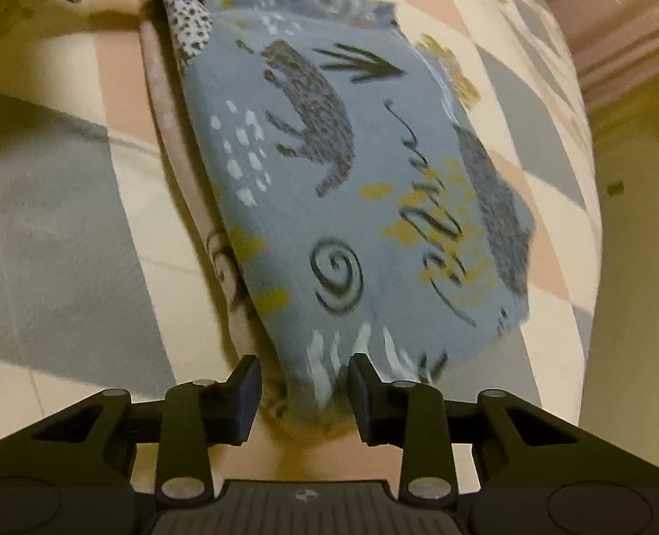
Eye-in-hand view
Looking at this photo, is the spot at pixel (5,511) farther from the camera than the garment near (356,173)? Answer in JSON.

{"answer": false}

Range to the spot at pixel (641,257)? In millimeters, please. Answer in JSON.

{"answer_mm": 1224}

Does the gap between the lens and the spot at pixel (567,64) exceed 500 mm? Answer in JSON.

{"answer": true}

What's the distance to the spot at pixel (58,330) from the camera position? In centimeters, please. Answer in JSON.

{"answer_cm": 14.6}

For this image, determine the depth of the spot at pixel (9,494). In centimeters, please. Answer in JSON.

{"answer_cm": 4.2}

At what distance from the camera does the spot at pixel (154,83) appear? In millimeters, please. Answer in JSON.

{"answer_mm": 190}

